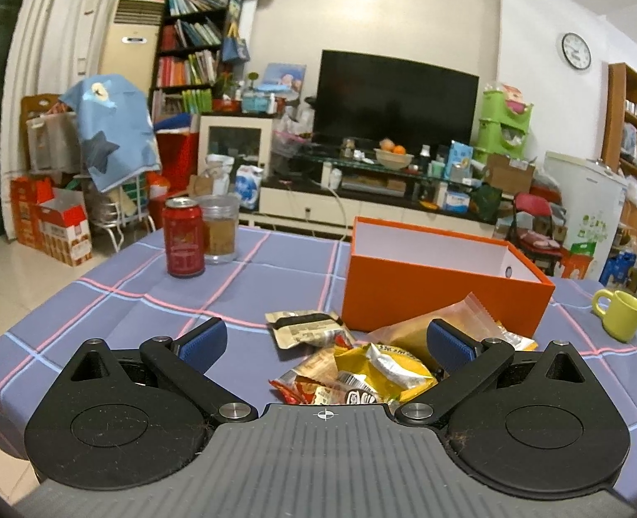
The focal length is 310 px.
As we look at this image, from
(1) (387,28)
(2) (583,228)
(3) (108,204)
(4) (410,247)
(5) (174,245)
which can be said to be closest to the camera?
(5) (174,245)

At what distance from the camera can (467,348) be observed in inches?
3.88

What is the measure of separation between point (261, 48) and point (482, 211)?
197.5 cm

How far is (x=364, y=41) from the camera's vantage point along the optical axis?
1.86 meters

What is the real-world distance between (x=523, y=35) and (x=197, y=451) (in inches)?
112.20

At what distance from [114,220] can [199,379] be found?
1458mm

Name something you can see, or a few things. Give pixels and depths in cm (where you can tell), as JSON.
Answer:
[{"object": "open orange box", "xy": [439, 283], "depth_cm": 34.7}, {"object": "glass jar", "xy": [220, 229]}, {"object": "red can", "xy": [184, 243], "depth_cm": 43.7}, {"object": "yellow-green mug", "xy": [622, 316]}, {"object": "blue checked tablecloth", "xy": [116, 304], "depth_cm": 36.3}]

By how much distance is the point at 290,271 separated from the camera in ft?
1.72

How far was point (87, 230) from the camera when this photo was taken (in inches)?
46.65

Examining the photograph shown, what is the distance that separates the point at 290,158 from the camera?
5.880ft

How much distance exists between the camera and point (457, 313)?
0.746 feet

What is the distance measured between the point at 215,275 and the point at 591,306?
0.79m

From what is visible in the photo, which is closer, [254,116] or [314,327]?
[314,327]

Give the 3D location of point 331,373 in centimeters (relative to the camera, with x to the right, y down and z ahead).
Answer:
(1.2, 11.1, 28.5)

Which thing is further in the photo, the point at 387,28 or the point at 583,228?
the point at 387,28

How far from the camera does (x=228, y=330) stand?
36.0 centimetres

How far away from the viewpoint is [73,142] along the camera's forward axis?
1.11m

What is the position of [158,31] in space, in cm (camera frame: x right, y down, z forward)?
(-126.9, -173.3, 166.4)
